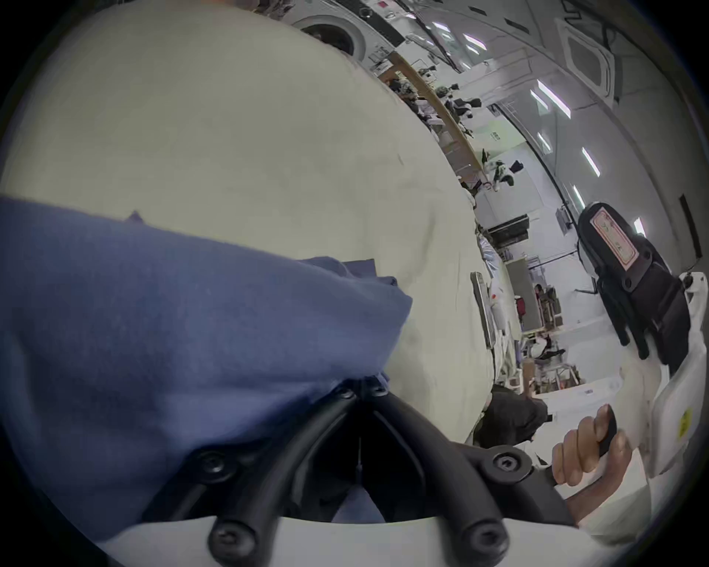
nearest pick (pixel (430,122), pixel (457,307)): pixel (457,307)
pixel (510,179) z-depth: 2.733 m
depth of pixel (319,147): 0.161 m
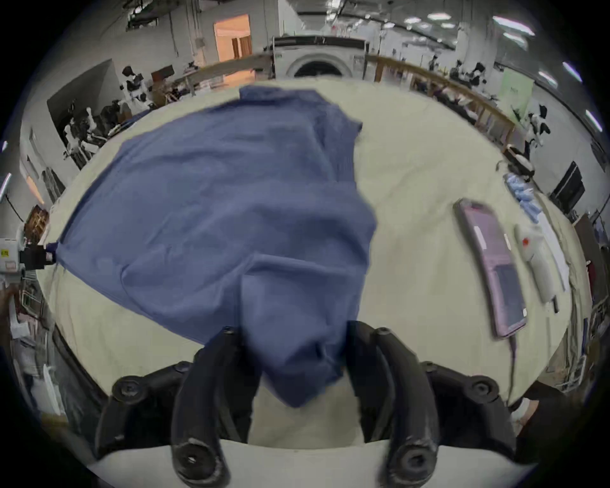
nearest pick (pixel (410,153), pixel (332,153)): pixel (410,153)
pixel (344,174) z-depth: 0.202 m
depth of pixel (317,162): 0.253 m
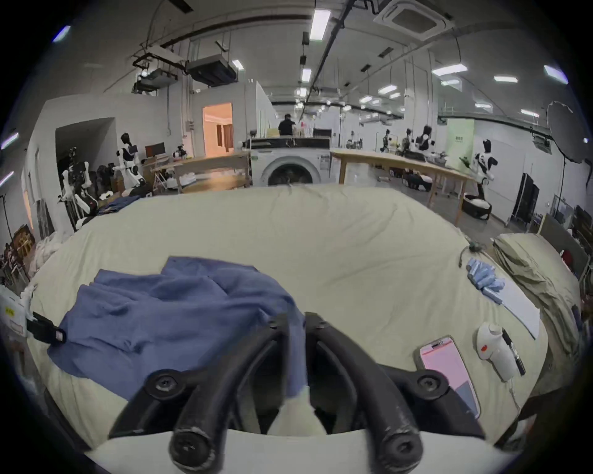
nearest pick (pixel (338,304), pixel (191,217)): pixel (338,304)
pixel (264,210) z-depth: 0.596 m
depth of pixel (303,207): 0.608 m
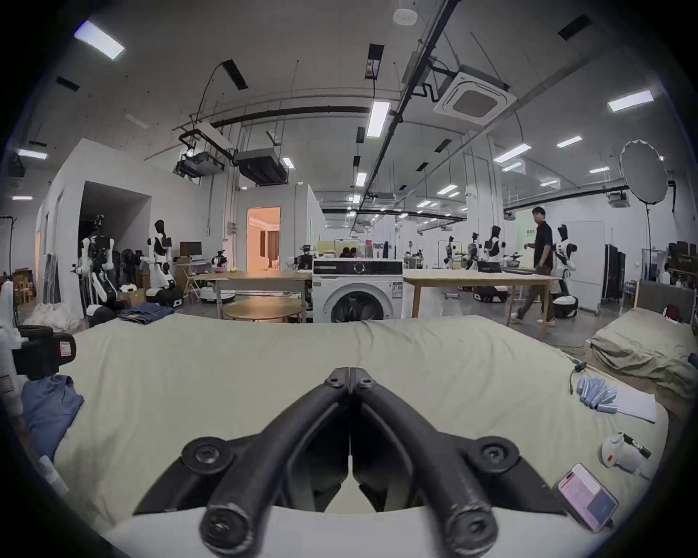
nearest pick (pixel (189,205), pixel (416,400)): pixel (416,400)
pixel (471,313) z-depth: 3.036 m
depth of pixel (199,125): 2.477 m
